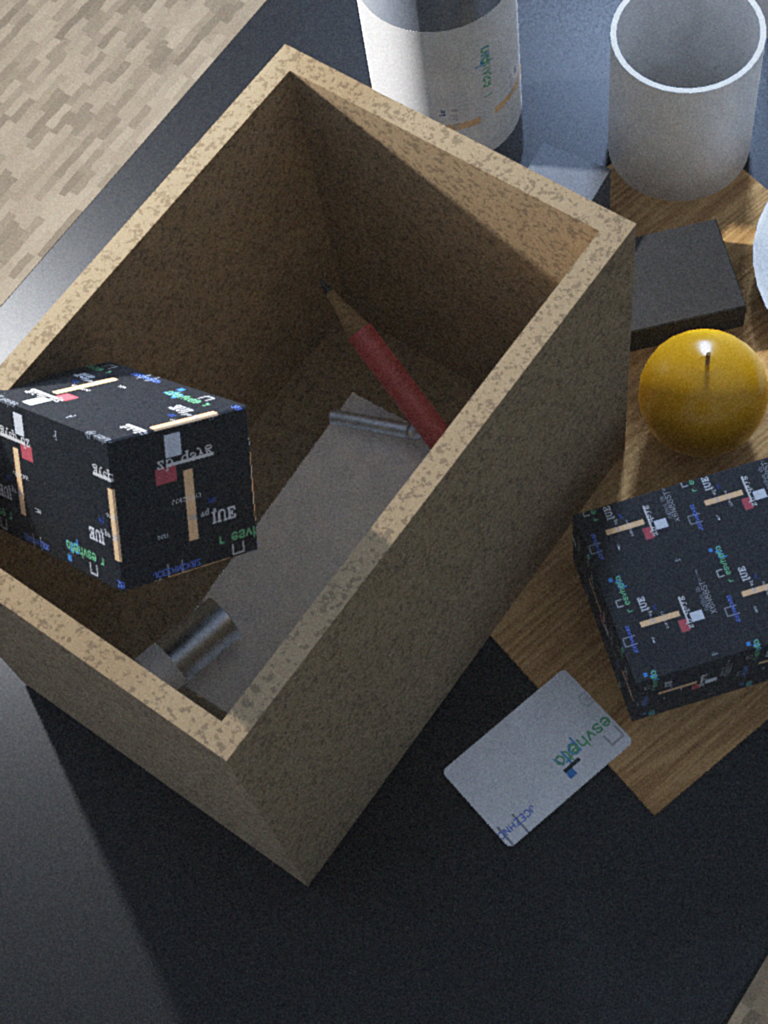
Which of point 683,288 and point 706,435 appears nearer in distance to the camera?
point 706,435

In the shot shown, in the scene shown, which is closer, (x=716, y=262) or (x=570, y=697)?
(x=570, y=697)

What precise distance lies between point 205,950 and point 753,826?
286 millimetres

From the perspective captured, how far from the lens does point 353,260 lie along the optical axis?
3.080 feet

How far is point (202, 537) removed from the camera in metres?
0.705

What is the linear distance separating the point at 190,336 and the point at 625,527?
0.244 metres

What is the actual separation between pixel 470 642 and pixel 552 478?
99 mm

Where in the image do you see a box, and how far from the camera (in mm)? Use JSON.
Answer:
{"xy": [125, 473], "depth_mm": 673}

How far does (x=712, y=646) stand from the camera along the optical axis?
32.72 inches

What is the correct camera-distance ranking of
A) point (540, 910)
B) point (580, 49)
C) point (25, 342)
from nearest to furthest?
point (25, 342)
point (540, 910)
point (580, 49)

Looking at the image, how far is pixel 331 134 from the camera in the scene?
0.834 metres

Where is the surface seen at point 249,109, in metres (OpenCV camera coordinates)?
(-0.064, -0.192, 0.800)

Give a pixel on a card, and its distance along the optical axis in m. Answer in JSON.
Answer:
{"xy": [537, 757], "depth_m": 0.875}

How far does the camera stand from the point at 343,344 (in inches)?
39.09

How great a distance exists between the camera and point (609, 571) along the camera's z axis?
0.854m

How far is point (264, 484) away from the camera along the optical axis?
3.145ft

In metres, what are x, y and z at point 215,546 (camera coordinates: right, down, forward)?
(-0.071, 0.015, 0.710)

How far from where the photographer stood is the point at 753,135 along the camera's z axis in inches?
40.64

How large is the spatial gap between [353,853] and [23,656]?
198mm
